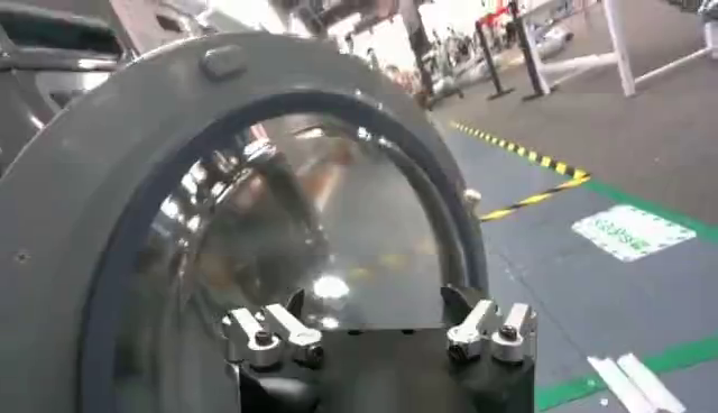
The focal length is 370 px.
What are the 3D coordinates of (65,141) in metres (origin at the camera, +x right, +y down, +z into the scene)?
(-0.182, -0.043, 0.227)

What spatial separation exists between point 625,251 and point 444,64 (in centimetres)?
624.9

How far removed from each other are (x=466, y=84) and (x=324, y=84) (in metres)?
7.008

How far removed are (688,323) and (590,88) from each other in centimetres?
294.0

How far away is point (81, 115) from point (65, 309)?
4.74 inches

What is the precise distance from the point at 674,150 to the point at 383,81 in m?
1.670

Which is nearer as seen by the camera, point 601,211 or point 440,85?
point 601,211

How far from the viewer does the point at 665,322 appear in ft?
2.696

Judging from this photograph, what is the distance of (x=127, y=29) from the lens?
0.484 metres

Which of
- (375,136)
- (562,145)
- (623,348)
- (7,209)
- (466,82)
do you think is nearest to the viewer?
(7,209)

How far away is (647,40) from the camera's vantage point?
342.3cm

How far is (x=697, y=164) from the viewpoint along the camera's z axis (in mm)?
1329

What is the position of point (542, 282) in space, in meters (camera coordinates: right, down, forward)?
(0.565, 0.220, 1.142)

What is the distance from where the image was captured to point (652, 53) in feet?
9.950

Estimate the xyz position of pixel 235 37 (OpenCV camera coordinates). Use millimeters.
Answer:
(-104, -144, 305)

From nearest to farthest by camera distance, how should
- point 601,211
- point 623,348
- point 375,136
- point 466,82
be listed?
point 375,136 → point 623,348 → point 601,211 → point 466,82

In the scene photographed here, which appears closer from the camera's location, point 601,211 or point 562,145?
point 601,211

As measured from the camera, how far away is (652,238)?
1086mm

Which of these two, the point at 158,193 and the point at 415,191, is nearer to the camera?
the point at 158,193

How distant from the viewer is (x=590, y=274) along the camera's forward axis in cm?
107.2

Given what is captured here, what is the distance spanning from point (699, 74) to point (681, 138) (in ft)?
3.326

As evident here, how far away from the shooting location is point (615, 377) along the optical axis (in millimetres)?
759

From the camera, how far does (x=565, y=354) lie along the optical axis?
0.867 meters
